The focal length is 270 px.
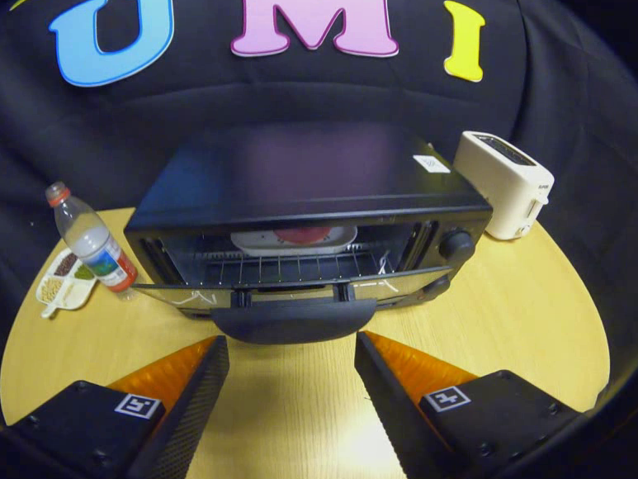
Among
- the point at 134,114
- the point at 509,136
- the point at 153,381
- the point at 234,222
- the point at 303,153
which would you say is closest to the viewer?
the point at 153,381

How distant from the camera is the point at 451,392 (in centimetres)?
7.1

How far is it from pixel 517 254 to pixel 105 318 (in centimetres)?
69.7

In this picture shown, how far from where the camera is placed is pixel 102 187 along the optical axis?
0.557m

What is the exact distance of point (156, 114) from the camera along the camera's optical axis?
0.471 meters

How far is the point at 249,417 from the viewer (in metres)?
0.214

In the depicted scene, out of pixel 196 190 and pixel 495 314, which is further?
pixel 495 314

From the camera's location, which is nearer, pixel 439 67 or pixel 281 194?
pixel 281 194

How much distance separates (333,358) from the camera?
277mm

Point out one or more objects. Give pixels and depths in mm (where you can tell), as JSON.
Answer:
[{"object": "toaster oven", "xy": [300, 196], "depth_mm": 207}, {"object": "rack", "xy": [284, 266]}]

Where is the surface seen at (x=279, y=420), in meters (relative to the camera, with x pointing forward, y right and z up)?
(0.214, -0.034, -0.212)

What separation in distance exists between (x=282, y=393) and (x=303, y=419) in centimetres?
4.1

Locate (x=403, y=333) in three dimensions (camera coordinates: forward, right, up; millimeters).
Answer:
(302, 105, -131)

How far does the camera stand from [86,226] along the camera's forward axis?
0.233 meters

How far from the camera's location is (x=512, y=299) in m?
0.329

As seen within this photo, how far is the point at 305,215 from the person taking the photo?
7.39 inches

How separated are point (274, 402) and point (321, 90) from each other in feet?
2.139

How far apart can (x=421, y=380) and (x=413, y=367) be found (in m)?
0.012
